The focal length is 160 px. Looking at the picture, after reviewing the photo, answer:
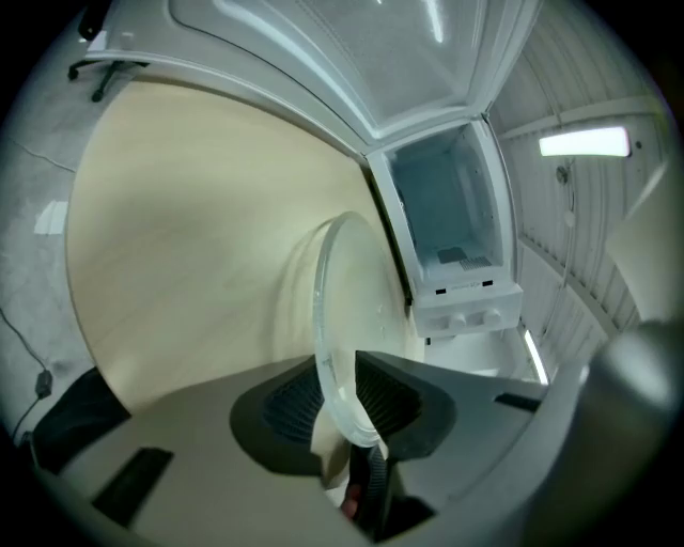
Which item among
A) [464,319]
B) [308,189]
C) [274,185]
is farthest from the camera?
[464,319]

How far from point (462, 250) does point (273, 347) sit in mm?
495

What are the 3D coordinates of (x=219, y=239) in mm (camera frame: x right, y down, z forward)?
(-63, -18, 71)

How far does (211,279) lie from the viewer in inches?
2.57

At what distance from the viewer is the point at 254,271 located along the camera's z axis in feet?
0.287

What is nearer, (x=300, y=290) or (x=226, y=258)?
(x=226, y=258)

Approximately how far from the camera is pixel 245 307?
0.079 m

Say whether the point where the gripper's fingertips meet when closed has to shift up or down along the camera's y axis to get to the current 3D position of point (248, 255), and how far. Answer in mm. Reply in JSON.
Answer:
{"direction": "up", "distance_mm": 64}

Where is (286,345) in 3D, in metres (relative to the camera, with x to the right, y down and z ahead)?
(-0.040, 0.052, 0.109)

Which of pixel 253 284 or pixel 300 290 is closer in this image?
pixel 253 284

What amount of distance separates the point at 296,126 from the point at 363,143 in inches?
5.01

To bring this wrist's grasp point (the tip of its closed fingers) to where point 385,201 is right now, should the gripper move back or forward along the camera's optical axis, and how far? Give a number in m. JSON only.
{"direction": "forward", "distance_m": 0.183}

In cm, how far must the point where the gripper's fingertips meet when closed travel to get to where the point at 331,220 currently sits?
12.4

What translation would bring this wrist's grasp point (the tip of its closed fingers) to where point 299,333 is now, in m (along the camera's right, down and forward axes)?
(-0.038, -0.010, 0.001)

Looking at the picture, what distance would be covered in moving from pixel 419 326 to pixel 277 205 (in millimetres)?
373

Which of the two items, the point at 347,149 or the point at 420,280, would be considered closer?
the point at 347,149

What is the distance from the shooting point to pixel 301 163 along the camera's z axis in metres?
0.138

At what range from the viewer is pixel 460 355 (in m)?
3.634

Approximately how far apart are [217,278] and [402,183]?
553 mm

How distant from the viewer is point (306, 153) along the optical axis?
14.6 cm

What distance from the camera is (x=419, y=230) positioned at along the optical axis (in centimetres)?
49.7

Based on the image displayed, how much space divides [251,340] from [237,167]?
107 mm

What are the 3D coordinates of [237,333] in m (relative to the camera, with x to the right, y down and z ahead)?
(-0.054, 0.031, 0.072)

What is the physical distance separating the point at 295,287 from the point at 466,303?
0.339m

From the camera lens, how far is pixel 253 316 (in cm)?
8.2

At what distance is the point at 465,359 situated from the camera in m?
3.463

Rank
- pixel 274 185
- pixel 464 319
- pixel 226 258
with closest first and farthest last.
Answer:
pixel 226 258, pixel 274 185, pixel 464 319
